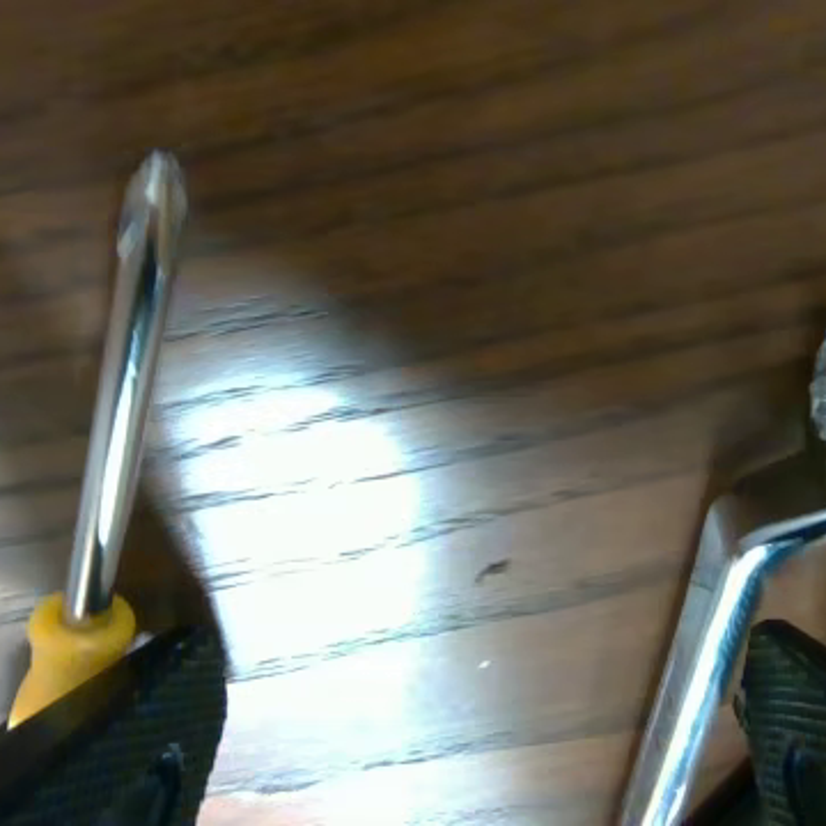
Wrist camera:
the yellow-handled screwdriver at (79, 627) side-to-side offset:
left: 4.3 cm
